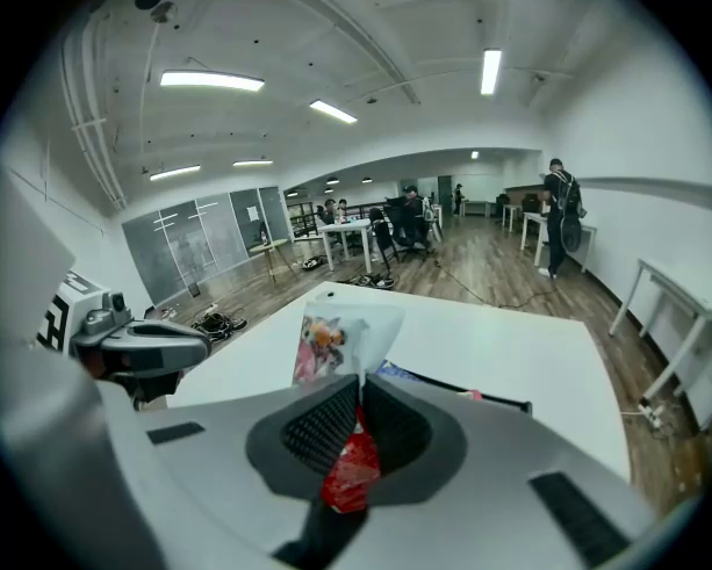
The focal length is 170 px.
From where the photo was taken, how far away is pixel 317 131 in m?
3.765

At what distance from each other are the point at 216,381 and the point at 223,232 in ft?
18.281

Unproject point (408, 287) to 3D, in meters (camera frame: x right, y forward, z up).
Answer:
(0.628, 2.054, -0.028)

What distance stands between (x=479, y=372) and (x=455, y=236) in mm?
4294

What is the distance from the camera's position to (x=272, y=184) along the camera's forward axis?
512.5 cm

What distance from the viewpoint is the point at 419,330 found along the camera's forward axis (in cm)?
34.5

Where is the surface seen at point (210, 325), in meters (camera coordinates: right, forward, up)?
(-1.804, 1.811, -0.493)

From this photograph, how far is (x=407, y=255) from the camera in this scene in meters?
2.996

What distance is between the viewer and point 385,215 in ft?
8.457

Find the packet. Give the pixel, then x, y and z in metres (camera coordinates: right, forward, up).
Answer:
(336,340), at (-0.014, 0.123, -0.040)

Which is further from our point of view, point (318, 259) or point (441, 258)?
point (318, 259)

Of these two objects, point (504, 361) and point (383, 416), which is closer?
point (383, 416)

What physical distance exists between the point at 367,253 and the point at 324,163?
3.576m

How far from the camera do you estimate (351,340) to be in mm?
120

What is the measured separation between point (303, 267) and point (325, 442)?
10.893 feet

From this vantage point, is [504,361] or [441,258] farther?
[441,258]

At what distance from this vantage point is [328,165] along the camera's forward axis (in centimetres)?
428.9

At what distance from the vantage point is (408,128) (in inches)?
121.51
